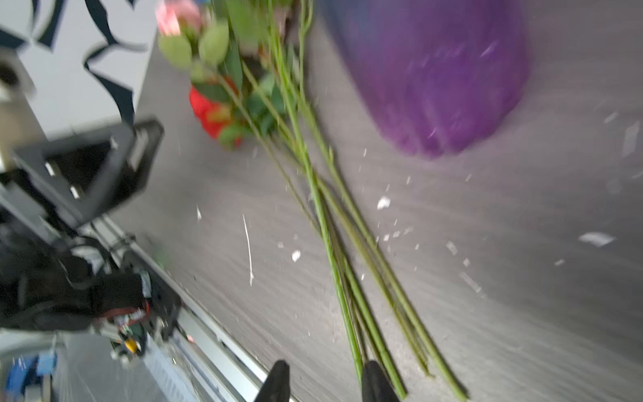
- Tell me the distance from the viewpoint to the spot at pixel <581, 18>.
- 183 mm
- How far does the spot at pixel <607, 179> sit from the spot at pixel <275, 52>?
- 292 mm
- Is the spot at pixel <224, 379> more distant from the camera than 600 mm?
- No
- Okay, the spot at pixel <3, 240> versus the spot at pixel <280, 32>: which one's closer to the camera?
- The spot at pixel <3, 240>
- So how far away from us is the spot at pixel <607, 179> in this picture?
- 161 mm
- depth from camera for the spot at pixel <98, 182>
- 227 mm
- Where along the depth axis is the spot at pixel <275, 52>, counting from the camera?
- 300 mm
